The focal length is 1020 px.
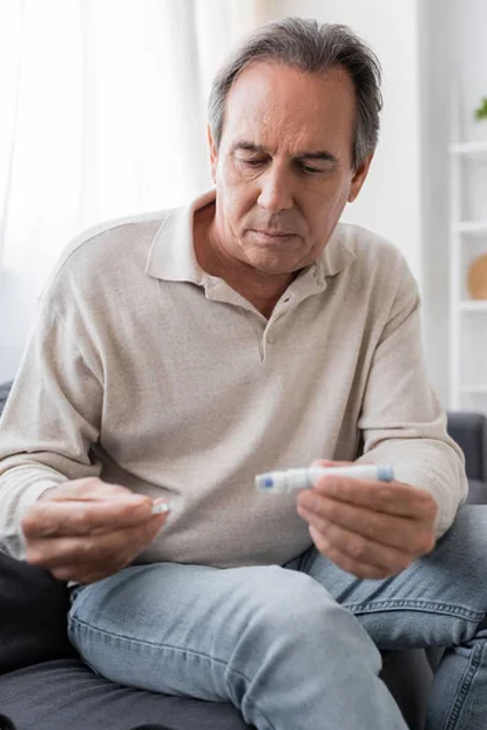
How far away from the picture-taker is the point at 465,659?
1.26 metres

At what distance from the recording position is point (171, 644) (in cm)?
118

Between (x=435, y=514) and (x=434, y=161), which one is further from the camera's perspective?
(x=434, y=161)

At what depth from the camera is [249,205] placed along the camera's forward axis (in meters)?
1.36

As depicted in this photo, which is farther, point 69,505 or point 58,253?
point 58,253

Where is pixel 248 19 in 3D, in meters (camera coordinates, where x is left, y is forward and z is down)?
(-0.01, 3.13, -1.06)

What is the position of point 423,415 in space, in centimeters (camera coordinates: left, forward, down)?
(-26, 146, 7)

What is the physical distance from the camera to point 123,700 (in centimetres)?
119

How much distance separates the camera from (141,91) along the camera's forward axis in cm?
246

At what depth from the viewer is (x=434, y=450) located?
55.2 inches

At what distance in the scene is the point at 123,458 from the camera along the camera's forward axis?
138 centimetres

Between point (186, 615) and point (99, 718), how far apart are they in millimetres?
148

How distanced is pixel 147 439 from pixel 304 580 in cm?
34

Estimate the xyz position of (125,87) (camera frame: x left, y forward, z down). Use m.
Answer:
(0.27, 2.38, -0.65)

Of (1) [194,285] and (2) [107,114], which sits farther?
(2) [107,114]

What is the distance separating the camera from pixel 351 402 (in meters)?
1.49

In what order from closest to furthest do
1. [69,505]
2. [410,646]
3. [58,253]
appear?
1. [69,505]
2. [410,646]
3. [58,253]

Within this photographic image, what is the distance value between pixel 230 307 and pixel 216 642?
481 millimetres

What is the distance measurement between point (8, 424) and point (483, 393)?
8.87 feet

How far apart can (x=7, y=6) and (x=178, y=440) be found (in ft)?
3.29

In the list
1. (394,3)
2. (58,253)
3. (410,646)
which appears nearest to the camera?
(410,646)

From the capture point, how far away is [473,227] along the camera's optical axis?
3.50 m

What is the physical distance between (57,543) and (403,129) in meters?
2.57
